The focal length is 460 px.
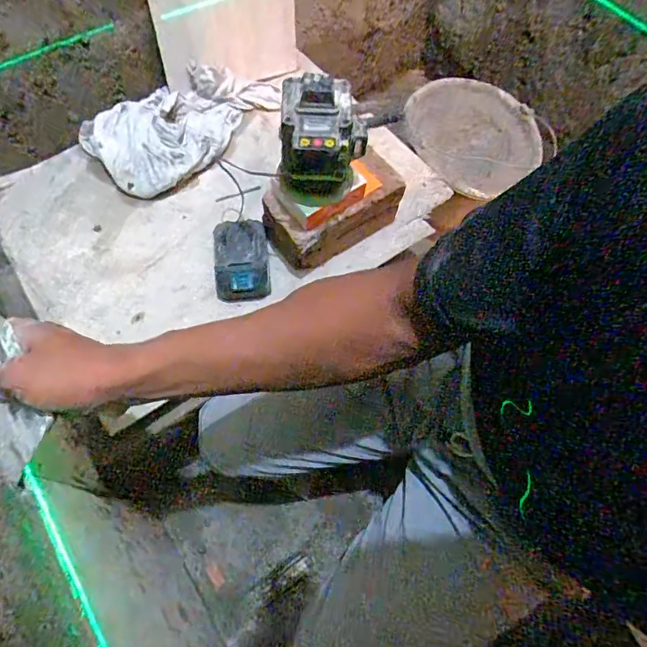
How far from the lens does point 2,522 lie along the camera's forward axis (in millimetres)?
347

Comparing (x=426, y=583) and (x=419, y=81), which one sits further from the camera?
(x=419, y=81)

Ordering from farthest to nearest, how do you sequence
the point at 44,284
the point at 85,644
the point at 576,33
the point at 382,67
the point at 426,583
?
the point at 382,67, the point at 576,33, the point at 44,284, the point at 426,583, the point at 85,644

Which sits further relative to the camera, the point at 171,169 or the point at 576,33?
the point at 576,33

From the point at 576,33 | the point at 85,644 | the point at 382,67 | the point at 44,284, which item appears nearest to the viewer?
the point at 85,644

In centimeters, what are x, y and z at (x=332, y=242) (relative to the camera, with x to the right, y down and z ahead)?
(1.4, -12.0, 67.5)

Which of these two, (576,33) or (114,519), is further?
(576,33)

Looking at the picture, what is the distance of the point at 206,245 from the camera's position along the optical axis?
0.689m

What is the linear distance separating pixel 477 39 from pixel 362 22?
0.306 meters

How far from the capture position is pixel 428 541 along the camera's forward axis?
0.551m

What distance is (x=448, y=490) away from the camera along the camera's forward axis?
537 millimetres

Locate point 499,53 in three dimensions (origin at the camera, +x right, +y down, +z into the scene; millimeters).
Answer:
(382, -588, 990)

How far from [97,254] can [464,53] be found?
101.6 centimetres

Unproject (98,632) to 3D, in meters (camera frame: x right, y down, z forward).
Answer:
(-0.178, 0.244, 0.360)

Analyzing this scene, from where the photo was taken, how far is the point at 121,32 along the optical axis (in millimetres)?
683

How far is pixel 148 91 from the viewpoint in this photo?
0.769 m

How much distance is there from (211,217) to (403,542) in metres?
0.537

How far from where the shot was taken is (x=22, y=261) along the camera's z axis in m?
0.670

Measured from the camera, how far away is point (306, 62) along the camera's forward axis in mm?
886

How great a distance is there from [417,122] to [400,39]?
34.5 centimetres

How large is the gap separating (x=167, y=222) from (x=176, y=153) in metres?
0.110

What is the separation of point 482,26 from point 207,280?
36.17 inches

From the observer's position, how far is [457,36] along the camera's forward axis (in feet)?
3.610
